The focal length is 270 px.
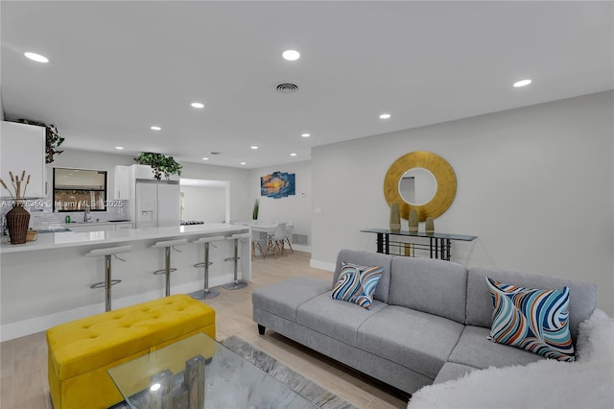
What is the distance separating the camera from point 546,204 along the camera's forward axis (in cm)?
317

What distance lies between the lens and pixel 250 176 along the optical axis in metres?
8.80

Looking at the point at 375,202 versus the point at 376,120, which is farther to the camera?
the point at 375,202

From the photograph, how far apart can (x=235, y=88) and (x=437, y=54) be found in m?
1.80

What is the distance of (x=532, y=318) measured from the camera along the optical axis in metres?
1.62

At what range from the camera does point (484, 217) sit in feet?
11.7

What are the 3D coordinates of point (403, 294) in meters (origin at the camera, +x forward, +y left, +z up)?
(2.34, -0.83, -0.77)

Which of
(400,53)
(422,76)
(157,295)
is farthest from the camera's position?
(157,295)

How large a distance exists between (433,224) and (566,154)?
5.30ft

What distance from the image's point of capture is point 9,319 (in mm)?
2678

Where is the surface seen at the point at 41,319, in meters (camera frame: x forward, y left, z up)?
(2.83, 2.76, -1.19)

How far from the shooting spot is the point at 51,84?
2549 millimetres

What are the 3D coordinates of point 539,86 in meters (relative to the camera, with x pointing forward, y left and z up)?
(2.69, -2.30, 1.16)

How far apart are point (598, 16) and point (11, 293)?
206 inches

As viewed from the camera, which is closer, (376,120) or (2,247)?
(2,247)

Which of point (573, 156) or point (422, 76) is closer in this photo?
point (422, 76)

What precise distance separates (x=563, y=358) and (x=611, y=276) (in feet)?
7.44

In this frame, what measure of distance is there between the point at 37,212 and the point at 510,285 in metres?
7.06

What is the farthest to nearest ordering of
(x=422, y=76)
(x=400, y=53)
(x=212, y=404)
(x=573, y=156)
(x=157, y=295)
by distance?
(x=157, y=295), (x=573, y=156), (x=422, y=76), (x=400, y=53), (x=212, y=404)

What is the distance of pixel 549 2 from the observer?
154cm

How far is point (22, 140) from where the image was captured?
9.71 feet

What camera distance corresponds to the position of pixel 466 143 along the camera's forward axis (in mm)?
3695

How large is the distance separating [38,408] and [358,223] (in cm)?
416
